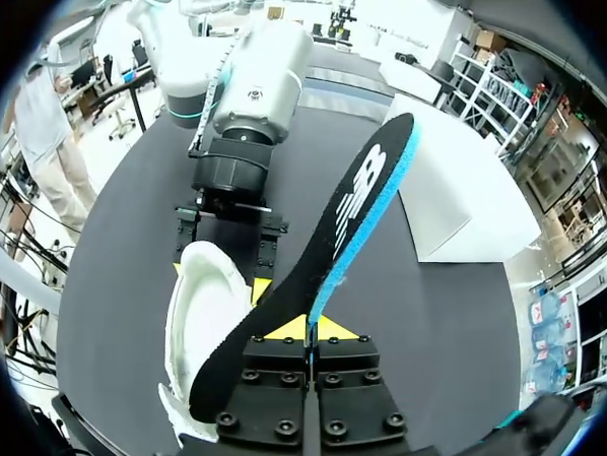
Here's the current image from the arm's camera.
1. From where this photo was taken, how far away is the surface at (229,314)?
Around 20.5cm.
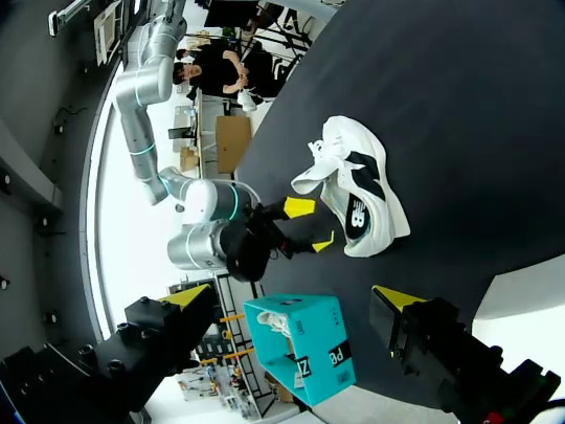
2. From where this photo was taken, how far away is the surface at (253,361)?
Around 297.3cm.
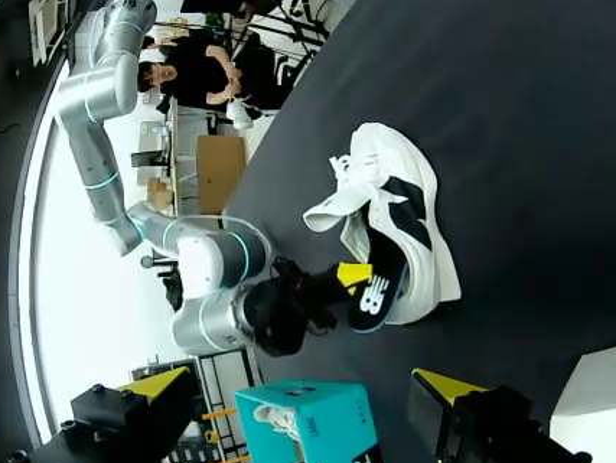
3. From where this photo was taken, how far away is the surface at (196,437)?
Around 231.6cm.
